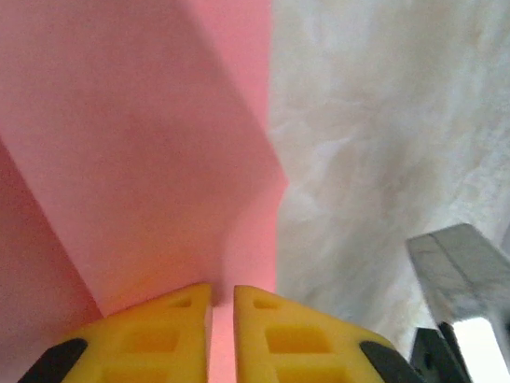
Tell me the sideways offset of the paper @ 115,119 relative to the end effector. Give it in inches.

It comes to 0.8 inches left.

